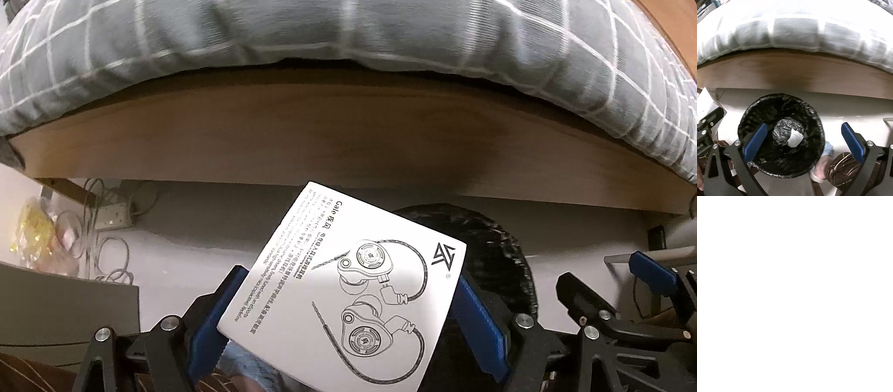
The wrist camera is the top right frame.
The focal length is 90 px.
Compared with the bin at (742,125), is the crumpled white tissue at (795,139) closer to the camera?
No.
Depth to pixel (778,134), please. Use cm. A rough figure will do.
46 cm from the camera.
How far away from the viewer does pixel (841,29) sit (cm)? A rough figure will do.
About 7 cm.
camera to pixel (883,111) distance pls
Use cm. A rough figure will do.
Roughly 48 cm.
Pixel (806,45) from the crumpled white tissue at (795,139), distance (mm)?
Straight line: 467 mm.
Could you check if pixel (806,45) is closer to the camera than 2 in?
No.
